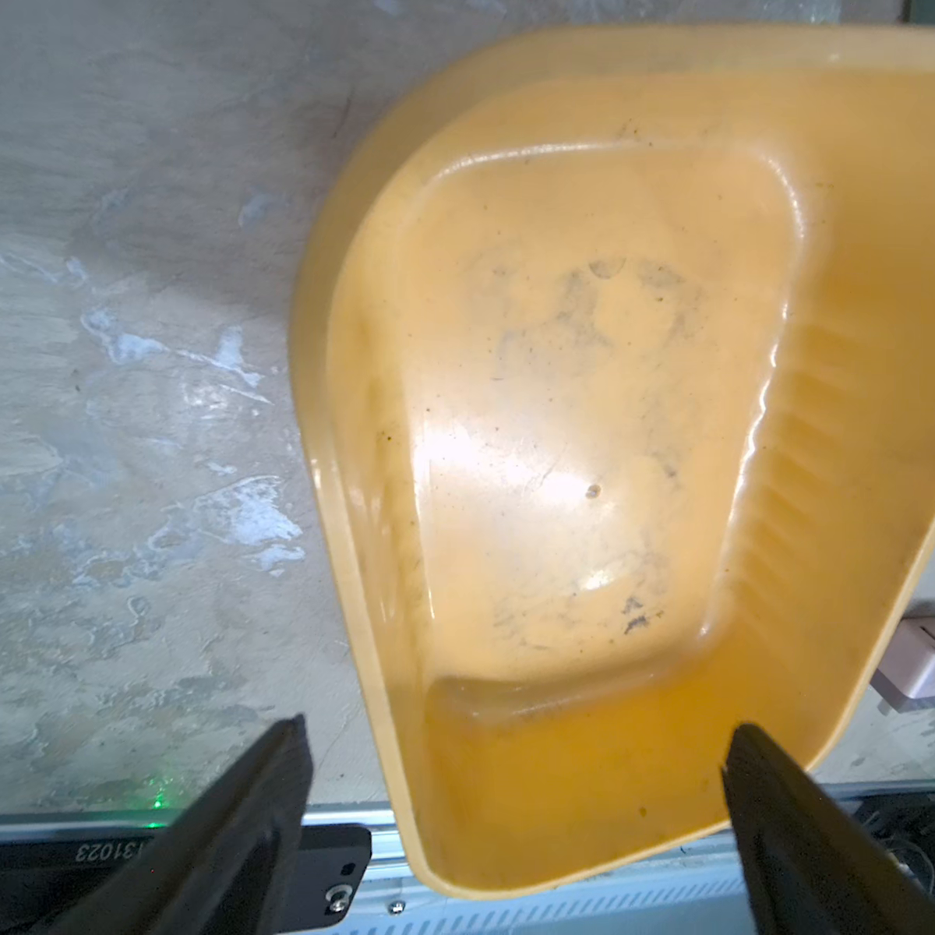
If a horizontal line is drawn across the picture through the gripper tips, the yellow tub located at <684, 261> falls above it.
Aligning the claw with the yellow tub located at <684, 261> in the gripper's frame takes 4.7 centimetres to the right and 6.6 centimetres up.
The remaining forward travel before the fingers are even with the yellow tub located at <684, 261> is 10.3 centimetres.
